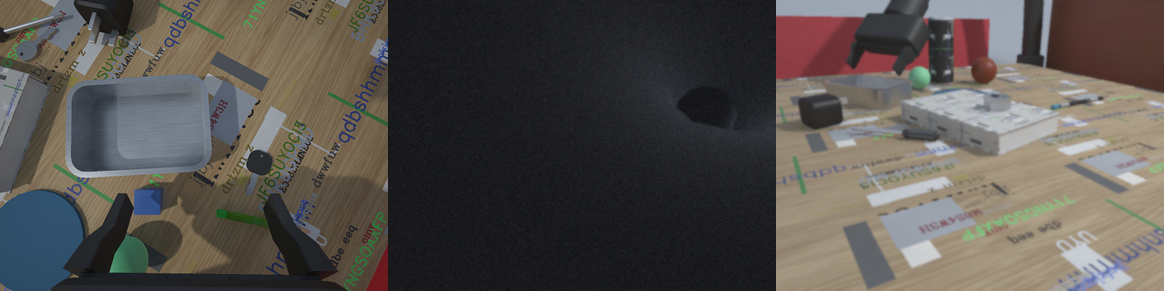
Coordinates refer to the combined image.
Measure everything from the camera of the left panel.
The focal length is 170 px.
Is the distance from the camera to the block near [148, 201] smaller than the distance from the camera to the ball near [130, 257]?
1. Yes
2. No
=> 2.
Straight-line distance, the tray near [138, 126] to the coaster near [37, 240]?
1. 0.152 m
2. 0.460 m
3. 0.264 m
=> 1.
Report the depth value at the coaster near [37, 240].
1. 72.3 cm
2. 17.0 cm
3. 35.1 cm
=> 2.
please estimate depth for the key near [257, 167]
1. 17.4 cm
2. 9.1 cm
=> 1.
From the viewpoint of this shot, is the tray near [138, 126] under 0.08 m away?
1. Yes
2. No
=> 2.
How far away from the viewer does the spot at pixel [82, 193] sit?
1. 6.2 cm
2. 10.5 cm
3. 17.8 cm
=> 3.
